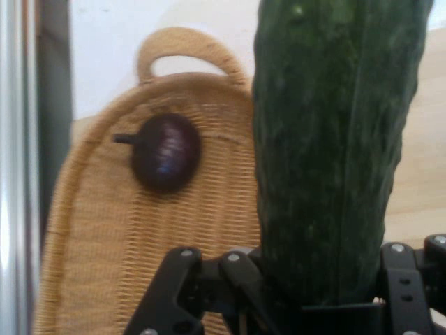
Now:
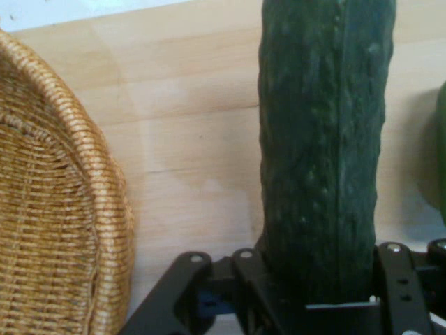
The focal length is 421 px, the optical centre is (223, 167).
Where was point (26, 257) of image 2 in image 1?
[240, 209]
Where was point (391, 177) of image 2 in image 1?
out of view
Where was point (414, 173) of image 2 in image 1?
out of view
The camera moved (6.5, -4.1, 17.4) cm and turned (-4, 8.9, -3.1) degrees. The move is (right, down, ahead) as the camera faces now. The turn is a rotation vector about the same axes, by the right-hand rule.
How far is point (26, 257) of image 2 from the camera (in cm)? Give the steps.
Match in image 1: (240, 209)
Lens distortion: small
Without the rotation = (240, 209) rotated by (4, -8.9, 3.1) degrees = (173, 179)
Shift in x = 173 - 26 = 147 px
Pixels from centre = 173 - 223 = -50 px
Depth = (focal length * move right - pixels from centre * move ahead) / shift = (421 * 6.5 - (-50) * 17.4) / 147 = (2736.5 - (-870)) / 147 = 3606.5 / 147 = 24.5 cm
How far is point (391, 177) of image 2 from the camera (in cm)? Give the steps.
Match in image 1: out of view, so can't triangulate
Depth ~ 23.1 cm
